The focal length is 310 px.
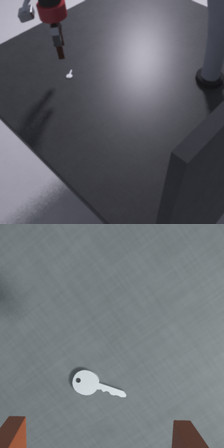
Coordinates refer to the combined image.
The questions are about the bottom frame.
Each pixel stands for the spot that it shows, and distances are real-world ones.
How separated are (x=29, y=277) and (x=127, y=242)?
0.07 meters

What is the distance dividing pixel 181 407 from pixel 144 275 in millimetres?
103

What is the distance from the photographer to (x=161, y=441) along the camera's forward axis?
24.5 cm

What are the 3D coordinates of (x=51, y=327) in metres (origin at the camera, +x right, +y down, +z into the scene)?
(-0.044, -0.006, 0.227)

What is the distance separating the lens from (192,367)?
230 mm

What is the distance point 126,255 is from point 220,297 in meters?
0.07

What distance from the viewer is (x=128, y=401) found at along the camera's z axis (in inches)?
9.37

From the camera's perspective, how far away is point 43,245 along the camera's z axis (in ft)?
0.70

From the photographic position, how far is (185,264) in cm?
21.4

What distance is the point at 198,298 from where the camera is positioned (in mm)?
219

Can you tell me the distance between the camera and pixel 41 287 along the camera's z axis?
0.722ft

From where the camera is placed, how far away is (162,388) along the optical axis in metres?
0.23

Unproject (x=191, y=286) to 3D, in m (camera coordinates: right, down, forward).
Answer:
(0.055, -0.034, 0.217)

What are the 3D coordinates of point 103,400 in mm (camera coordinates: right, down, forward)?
(-6, 49, 238)

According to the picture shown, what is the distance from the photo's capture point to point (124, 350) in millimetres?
229

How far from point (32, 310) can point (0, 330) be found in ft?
0.10

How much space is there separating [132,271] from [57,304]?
0.193ft
